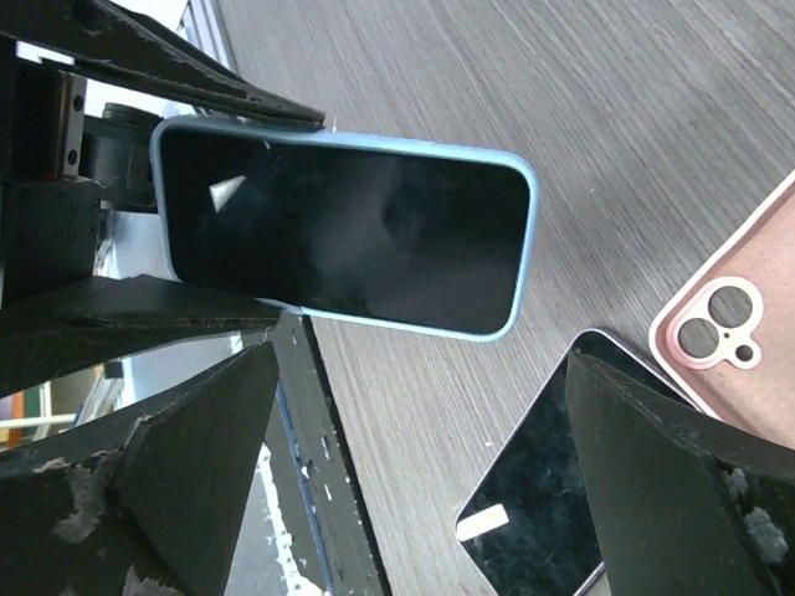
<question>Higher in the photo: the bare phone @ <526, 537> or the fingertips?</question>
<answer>The fingertips</answer>
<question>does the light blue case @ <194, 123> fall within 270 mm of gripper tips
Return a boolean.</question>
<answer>True</answer>
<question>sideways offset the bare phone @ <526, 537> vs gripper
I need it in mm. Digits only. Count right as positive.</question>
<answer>52</answer>
